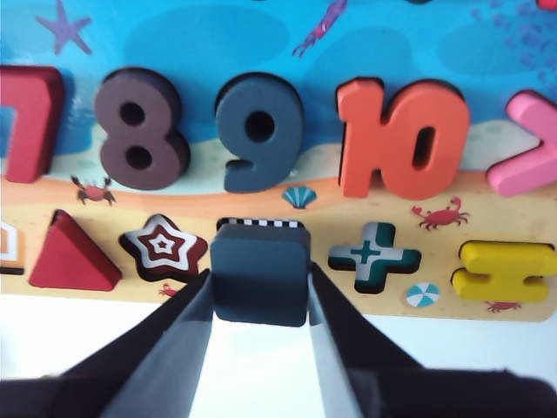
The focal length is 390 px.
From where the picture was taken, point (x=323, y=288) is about 101mm away.
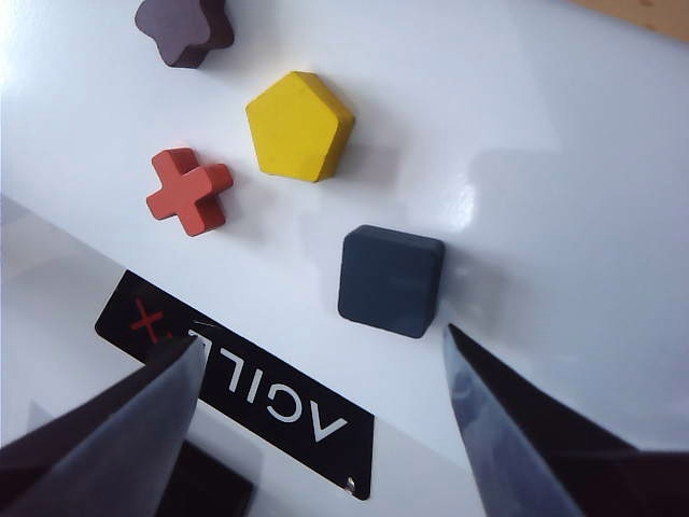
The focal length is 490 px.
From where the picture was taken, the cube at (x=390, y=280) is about 160mm away.
